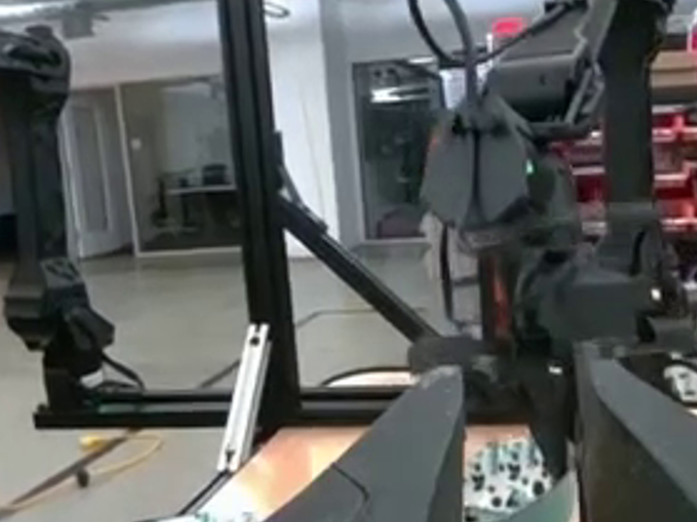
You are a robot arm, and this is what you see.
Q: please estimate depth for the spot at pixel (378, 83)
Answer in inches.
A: Approximately 211.2 in.
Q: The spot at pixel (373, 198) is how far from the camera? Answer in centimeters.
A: Its depth is about 541.4 cm.
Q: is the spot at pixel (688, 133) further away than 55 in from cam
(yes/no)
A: Yes
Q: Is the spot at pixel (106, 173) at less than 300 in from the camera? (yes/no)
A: Yes
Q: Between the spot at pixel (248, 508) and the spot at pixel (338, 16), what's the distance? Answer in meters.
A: Straight line: 5.079 m.
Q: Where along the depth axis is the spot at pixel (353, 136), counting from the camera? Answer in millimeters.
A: Looks like 5400 mm.
